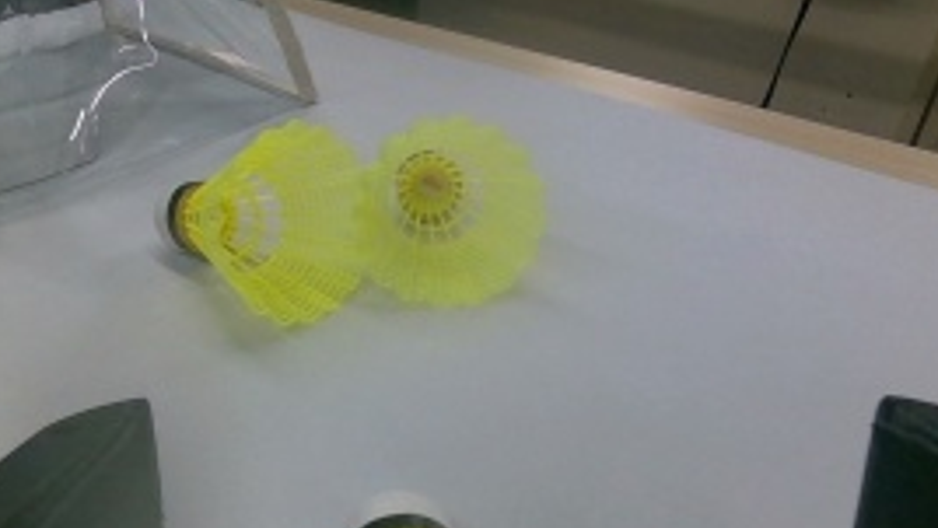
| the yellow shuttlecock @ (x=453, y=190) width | 2.4 in. |
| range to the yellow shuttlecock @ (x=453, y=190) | 10.0 in. |
